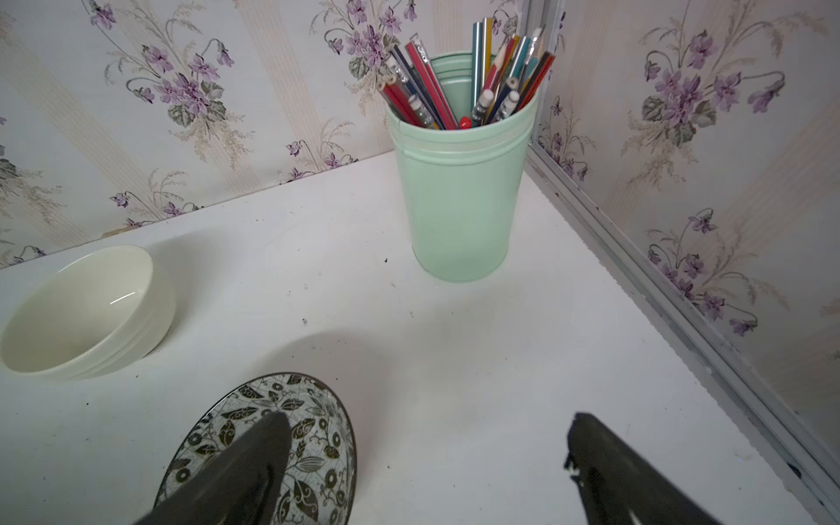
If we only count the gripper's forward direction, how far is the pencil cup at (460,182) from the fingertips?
Around 13.9 centimetres.
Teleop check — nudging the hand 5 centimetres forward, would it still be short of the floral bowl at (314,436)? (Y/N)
Y.
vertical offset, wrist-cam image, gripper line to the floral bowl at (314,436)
Down by 12.0 centimetres.
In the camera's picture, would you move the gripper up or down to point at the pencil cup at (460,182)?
Up.
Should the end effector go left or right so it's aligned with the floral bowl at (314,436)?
Left.
